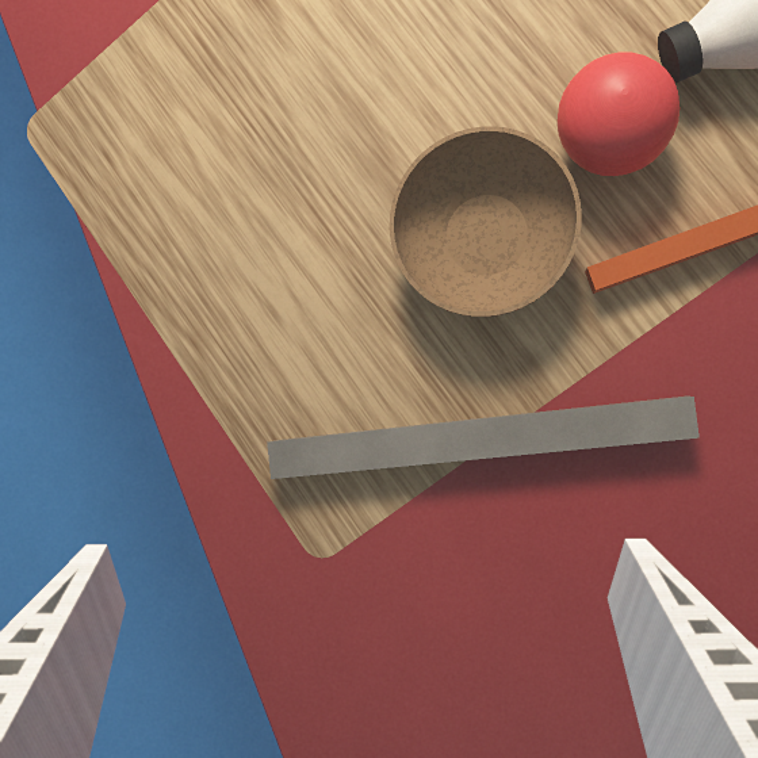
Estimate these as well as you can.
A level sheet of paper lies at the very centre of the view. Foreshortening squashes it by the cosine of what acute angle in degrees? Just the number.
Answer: 12
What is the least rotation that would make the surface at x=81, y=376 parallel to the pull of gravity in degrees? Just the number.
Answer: 90
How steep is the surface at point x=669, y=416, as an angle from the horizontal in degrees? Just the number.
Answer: 0
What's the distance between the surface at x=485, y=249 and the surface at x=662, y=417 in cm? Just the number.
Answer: 14.8
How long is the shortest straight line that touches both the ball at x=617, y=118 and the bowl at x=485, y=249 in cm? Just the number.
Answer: 0.7
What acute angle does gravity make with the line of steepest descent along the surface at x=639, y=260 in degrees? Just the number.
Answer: 90
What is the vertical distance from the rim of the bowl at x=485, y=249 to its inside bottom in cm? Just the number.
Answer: 3.8
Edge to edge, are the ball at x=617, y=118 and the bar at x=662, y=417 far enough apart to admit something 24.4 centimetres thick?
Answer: Nope
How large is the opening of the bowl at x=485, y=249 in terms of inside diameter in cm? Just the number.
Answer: 10.6
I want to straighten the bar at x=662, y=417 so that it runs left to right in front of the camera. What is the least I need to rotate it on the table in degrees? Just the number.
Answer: 7
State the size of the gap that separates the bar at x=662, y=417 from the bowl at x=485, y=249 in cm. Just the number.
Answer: 6.1
